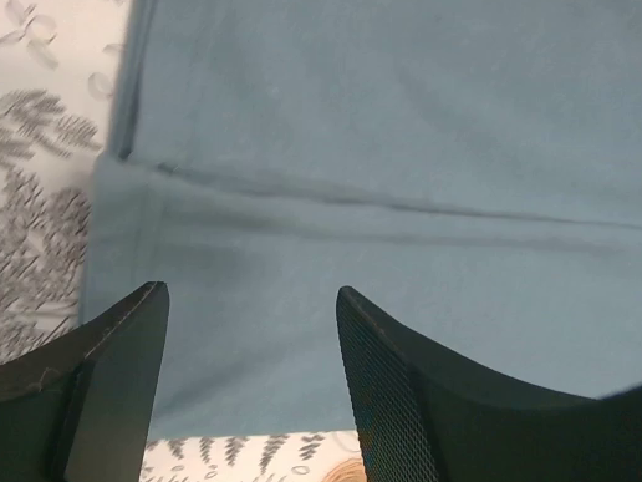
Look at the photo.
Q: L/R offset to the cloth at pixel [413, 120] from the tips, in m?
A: right 0.069 m
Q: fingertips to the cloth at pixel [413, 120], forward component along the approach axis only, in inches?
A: around 3.4 in
